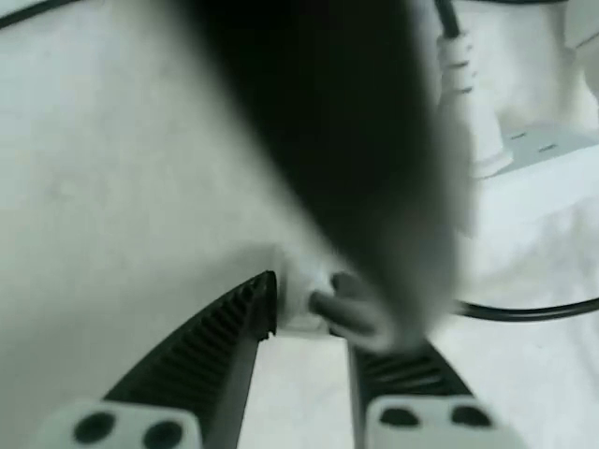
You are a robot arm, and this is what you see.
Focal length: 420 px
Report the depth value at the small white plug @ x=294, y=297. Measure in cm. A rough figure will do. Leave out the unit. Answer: 13
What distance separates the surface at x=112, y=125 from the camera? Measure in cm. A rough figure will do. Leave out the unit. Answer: 13
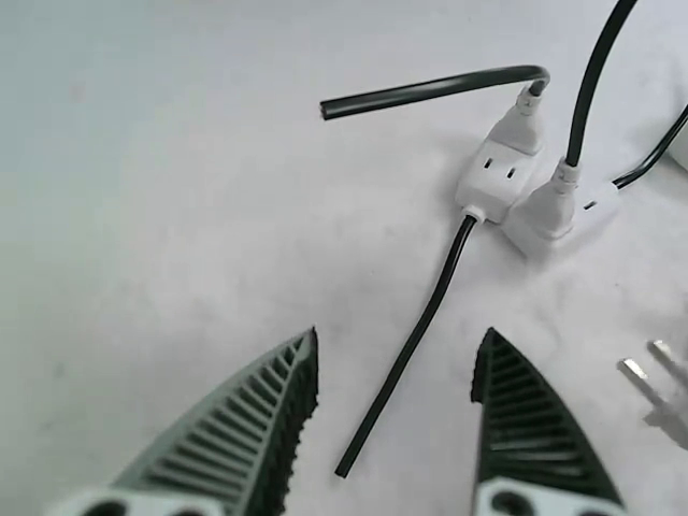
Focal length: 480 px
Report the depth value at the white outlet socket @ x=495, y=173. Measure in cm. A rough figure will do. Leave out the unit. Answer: 25
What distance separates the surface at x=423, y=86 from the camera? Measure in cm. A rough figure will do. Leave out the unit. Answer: 15
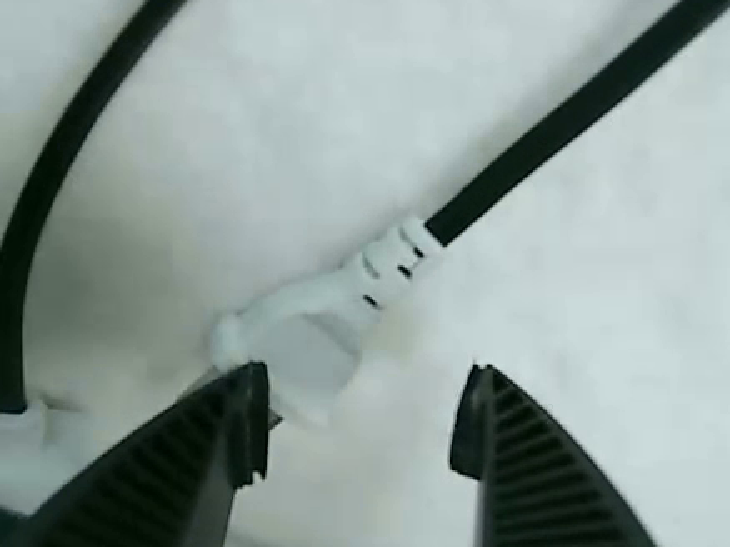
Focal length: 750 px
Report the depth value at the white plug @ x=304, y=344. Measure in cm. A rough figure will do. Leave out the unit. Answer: 13
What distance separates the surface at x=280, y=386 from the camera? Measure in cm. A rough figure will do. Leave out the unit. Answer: 13
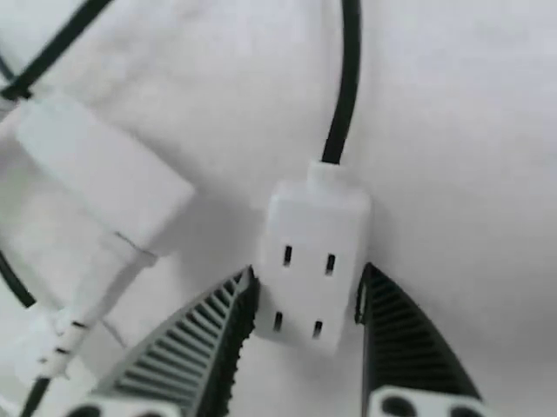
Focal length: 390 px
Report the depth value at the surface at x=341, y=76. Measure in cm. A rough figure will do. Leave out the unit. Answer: 11
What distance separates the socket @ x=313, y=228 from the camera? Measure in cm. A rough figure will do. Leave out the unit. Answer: 11
